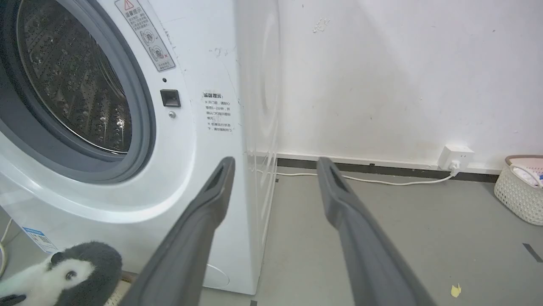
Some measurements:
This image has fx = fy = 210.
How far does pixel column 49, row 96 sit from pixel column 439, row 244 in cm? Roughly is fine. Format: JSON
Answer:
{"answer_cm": 106}
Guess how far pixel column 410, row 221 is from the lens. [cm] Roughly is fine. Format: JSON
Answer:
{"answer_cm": 67}
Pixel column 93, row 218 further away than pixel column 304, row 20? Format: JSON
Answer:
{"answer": false}
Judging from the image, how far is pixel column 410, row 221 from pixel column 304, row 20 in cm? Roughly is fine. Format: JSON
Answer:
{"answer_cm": 73}
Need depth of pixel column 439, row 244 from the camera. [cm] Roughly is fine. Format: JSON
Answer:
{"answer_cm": 60}
